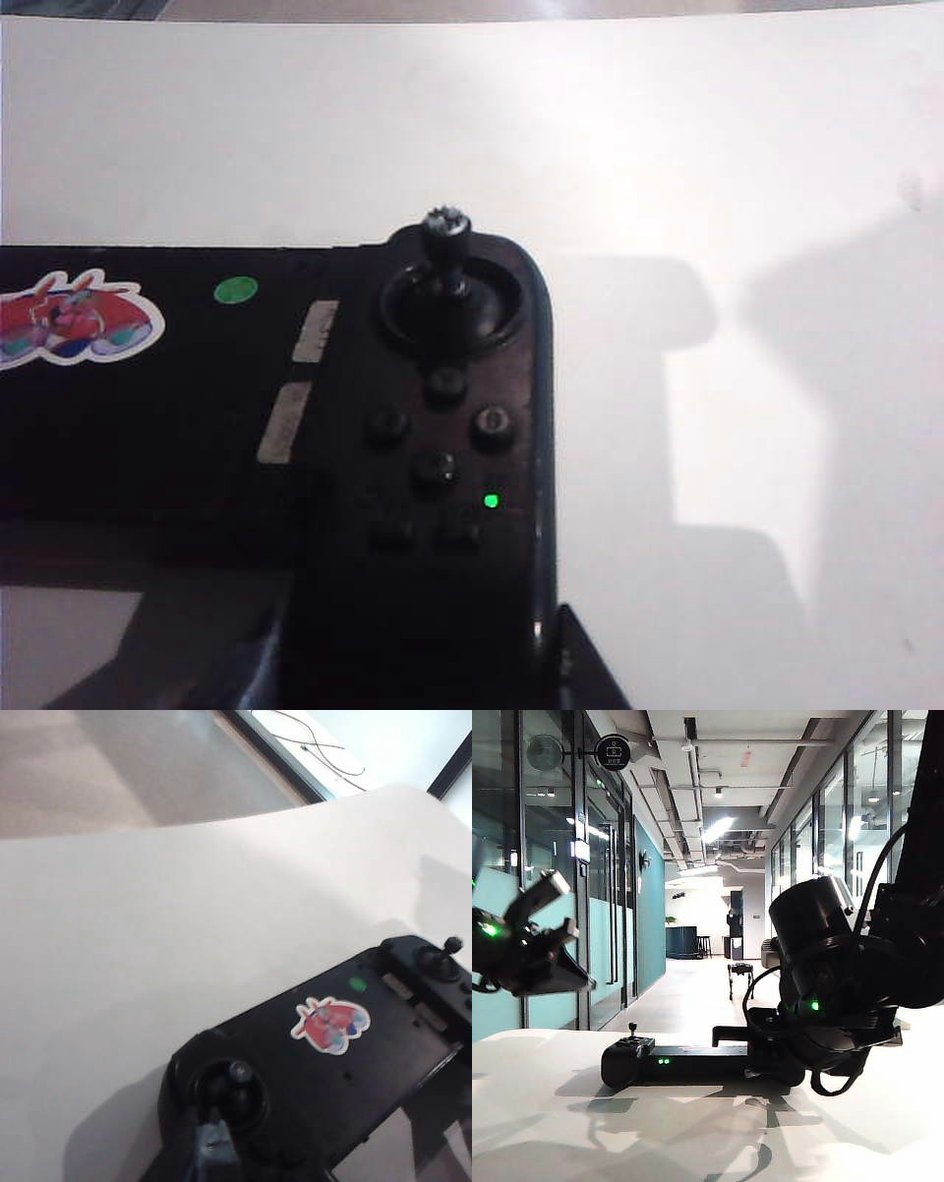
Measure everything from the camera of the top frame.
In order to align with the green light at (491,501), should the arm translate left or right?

Right.

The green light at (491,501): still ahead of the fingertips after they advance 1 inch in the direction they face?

No.

